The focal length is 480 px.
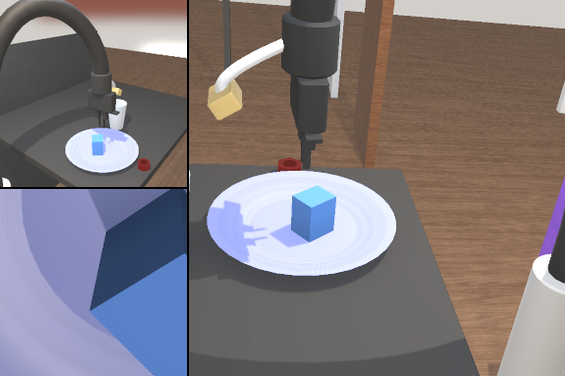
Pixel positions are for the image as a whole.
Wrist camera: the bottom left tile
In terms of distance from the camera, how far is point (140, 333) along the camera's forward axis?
0.552 ft

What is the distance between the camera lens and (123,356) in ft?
0.818

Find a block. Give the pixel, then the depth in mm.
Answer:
(173, 290), 157 mm

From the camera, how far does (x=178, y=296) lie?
0.517 ft

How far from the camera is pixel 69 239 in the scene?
0.711 ft

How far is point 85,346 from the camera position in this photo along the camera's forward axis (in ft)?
0.810
